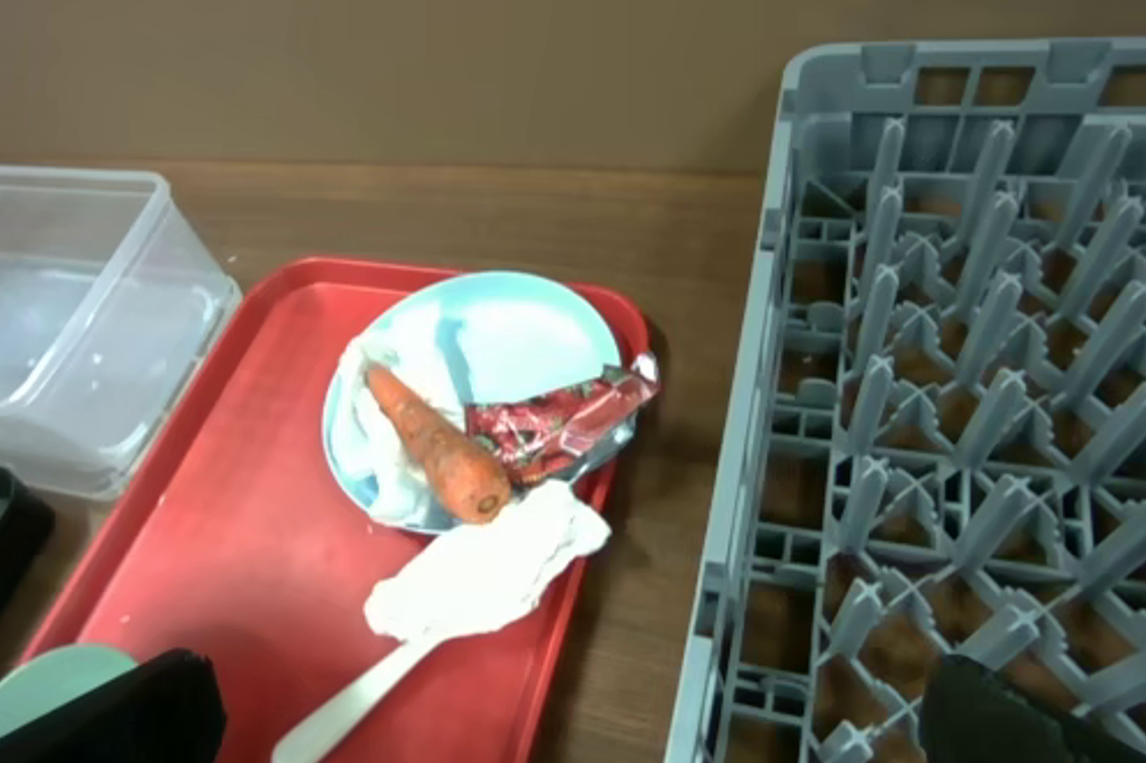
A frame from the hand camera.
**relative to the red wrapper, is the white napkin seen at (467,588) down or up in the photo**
down

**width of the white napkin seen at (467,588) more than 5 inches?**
No.

